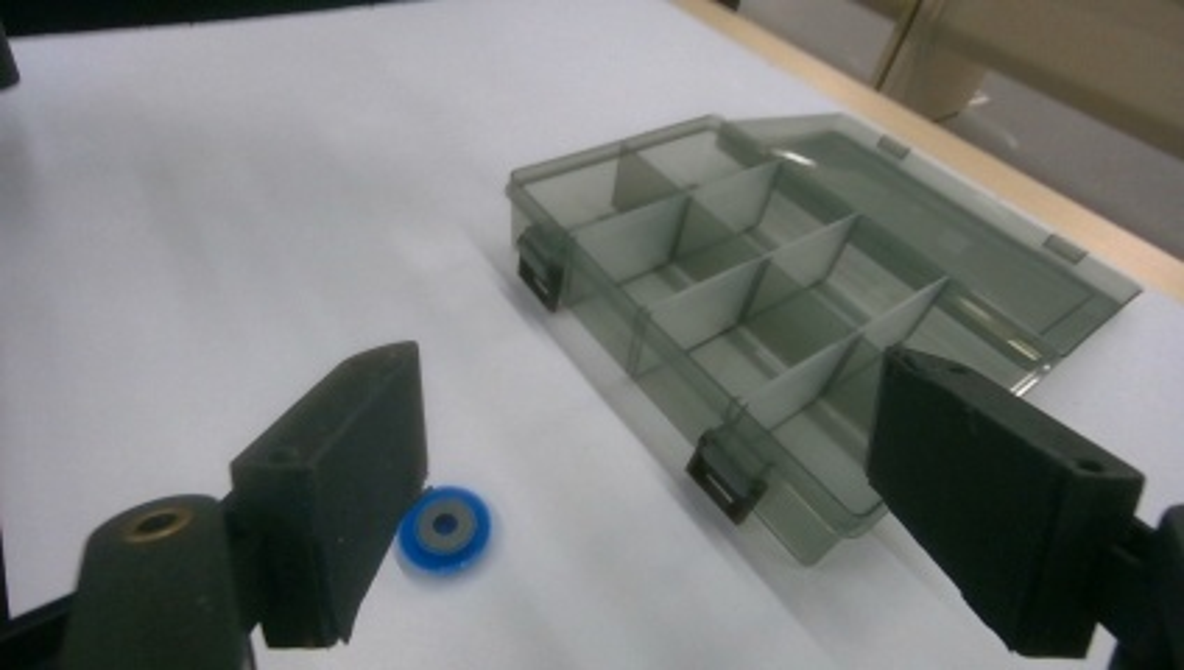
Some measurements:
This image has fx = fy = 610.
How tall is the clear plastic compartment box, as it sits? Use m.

0.044 meters

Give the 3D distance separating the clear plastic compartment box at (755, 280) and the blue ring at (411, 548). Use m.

0.166 meters

